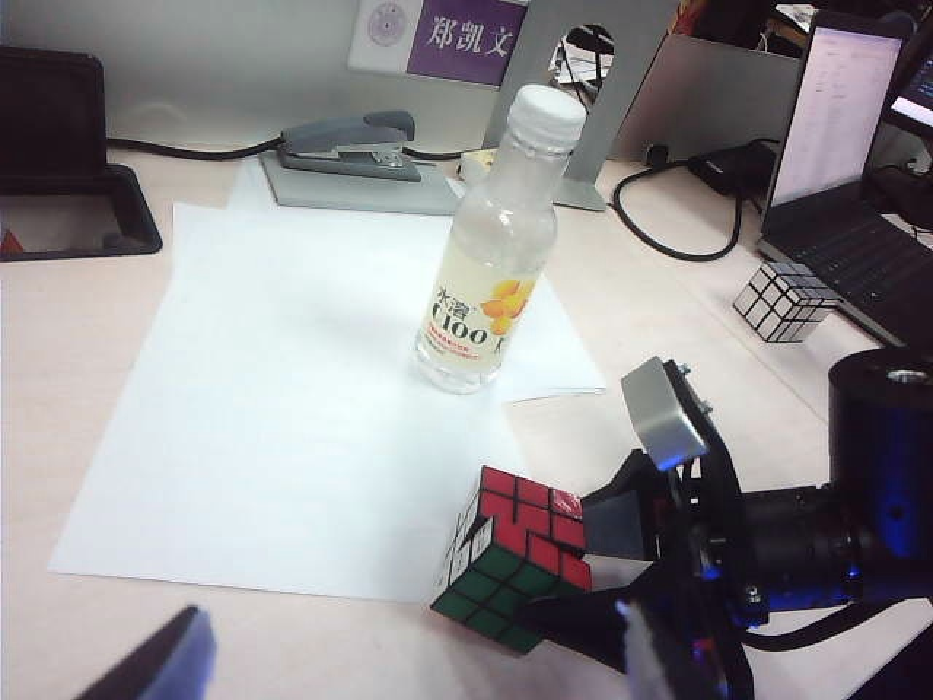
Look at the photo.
Prompt: For my depth test, please say which of the stapler at (x=349, y=139) and the white paper sheet at (x=292, y=379) is the farther object.
Response: the stapler

Prompt: How long does the drink bottle at (x=490, y=277) measure from end to end?
Response: 20.4 centimetres

Prompt: I'm wondering whether the drink bottle at (x=490, y=277) is less wide than 9 centimetres. Answer yes or no.
Response: yes

Prompt: Between the stapler at (x=349, y=139) and the drink bottle at (x=490, y=277), how far is it?
Response: 28.7 centimetres

